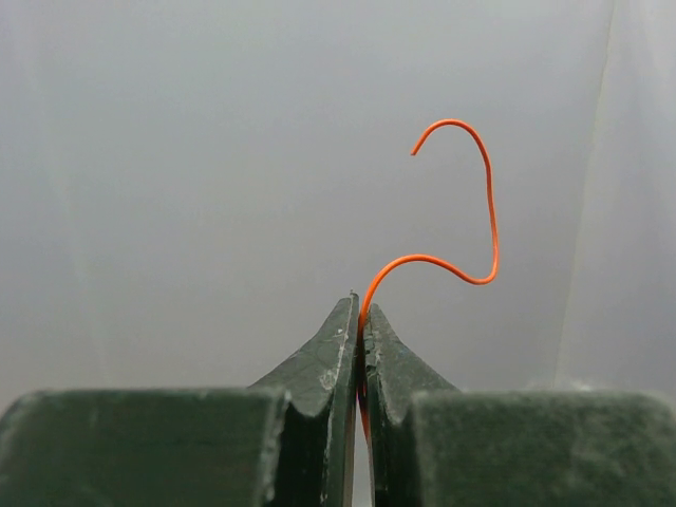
Query: What's the straight distance from point 546,126 over to point 55,184 in cm?
Result: 71.0
Query: Please compare point 248,207 and point 166,54 and say which is nearer to the camera.
Result: point 166,54
Query: camera to point 546,126 longer than camera to point 55,184? Yes or no?
Result: Yes.
Query: What is the distance between the camera and point 212,274 in cm?
Result: 62.2
Query: What's the distance from my viewpoint to point 602,175 in cm?
Result: 76.8
Query: What's the range from the camera to point 75,83 in cm?
Result: 51.5
Query: Point 602,175 and point 212,274: distance in cm?
Result: 66.6
